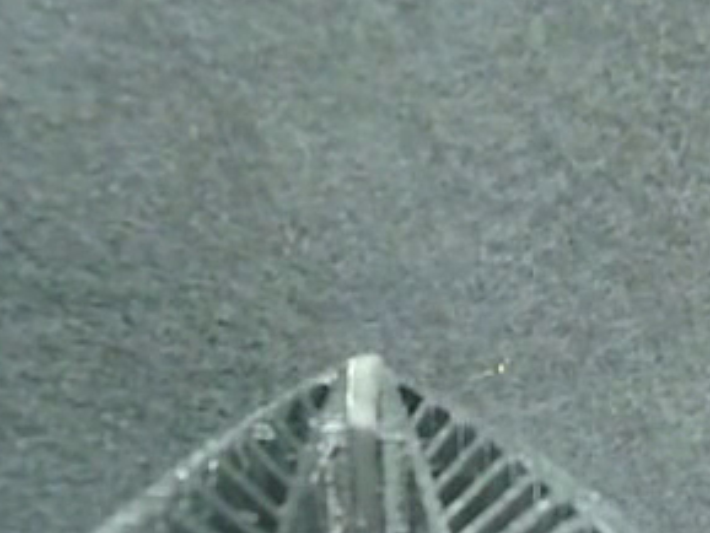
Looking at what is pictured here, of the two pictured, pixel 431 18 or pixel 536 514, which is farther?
pixel 431 18

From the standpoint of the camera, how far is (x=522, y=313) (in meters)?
0.15

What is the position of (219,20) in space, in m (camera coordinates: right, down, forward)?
(-0.018, -0.033, 0.150)

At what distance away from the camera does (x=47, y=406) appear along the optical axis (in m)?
0.15

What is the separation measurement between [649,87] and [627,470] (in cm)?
5.4

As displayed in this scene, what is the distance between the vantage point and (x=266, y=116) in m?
0.15

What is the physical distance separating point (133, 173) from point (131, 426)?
0.03m

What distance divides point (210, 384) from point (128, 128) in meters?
0.04

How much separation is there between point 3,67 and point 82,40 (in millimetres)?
10

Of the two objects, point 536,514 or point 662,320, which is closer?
point 536,514

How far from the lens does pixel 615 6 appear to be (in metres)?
0.15

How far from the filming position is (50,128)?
0.15 meters

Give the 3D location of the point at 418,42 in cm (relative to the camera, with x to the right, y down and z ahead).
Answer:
(0.9, -3.0, 15.1)

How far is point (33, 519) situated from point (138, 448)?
16 millimetres

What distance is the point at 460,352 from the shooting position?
0.500 ft

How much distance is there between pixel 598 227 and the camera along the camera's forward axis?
0.500 ft

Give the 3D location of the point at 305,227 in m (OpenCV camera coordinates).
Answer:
(-0.007, -0.005, 0.151)

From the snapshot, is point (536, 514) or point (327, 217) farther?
point (327, 217)

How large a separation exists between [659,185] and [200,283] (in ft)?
0.21

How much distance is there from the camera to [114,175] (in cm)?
15.0

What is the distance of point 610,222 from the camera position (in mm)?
152
